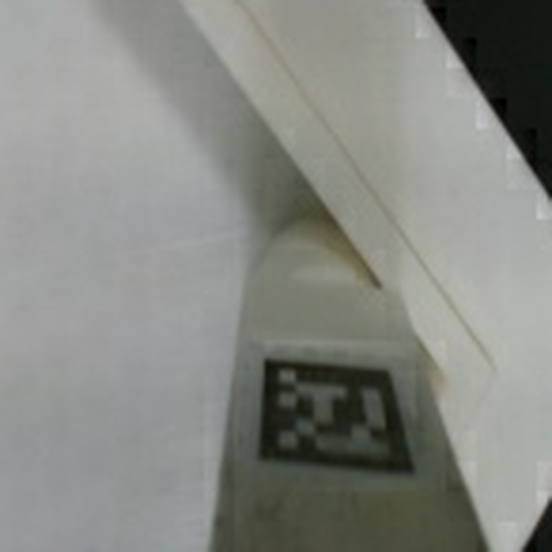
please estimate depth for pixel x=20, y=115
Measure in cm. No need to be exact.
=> 14 centimeters
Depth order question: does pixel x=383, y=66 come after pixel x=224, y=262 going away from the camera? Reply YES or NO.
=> NO
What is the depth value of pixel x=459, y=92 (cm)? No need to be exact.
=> 11 centimeters
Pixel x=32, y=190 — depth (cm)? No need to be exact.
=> 14 centimeters
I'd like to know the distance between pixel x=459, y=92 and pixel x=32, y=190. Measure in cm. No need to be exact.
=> 10 centimeters
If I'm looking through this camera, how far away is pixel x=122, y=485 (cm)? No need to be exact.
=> 15 centimeters
